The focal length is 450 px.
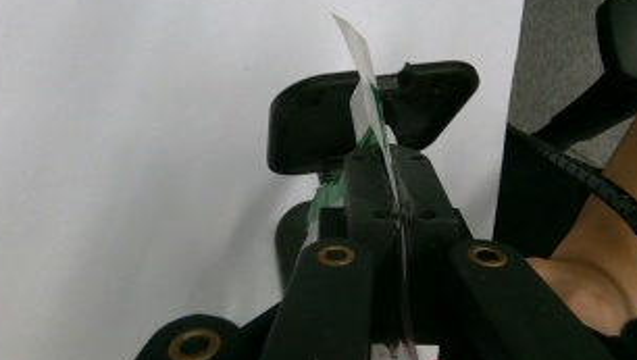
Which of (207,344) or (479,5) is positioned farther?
(479,5)

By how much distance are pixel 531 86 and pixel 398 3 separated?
88.1cm

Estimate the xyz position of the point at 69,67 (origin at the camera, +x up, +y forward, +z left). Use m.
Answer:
(0.068, 0.277, 0.150)

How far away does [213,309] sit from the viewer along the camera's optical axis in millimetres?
276

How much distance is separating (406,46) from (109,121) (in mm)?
202

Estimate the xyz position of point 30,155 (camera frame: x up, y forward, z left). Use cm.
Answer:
(1.5, 26.9, 16.6)

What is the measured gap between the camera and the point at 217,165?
0.286 m

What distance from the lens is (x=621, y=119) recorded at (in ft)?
1.603

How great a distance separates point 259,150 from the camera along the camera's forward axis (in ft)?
0.956

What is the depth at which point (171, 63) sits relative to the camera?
288mm

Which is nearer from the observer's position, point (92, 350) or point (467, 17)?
point (92, 350)

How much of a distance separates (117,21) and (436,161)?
22.7cm

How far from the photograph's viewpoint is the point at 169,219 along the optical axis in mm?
278

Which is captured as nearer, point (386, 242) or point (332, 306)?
point (332, 306)

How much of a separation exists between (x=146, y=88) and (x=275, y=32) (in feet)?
0.296

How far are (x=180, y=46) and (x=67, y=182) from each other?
4.15 inches

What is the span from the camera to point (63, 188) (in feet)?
0.887

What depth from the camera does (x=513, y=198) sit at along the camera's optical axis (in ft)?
1.358

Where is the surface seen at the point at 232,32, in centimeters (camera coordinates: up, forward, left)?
(9.8, 29.6, 5.7)

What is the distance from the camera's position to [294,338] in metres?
0.057

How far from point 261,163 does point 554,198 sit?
29.1 centimetres

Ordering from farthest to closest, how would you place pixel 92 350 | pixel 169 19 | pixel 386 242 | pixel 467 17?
pixel 467 17
pixel 169 19
pixel 92 350
pixel 386 242

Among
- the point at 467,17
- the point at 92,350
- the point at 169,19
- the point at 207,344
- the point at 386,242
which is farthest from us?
the point at 467,17
